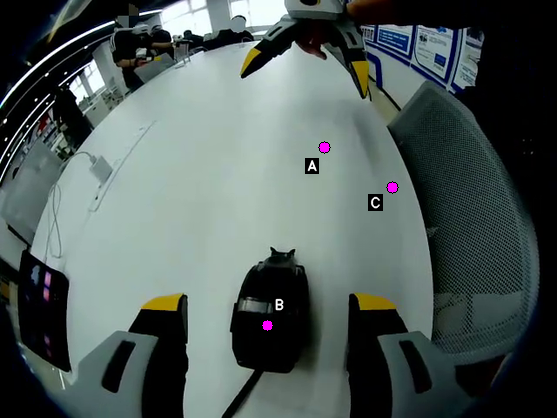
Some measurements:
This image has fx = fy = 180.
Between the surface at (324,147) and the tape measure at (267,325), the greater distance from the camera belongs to the surface at (324,147).
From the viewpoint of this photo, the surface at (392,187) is 234 millimetres away.
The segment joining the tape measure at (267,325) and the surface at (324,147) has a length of 268 millimetres.
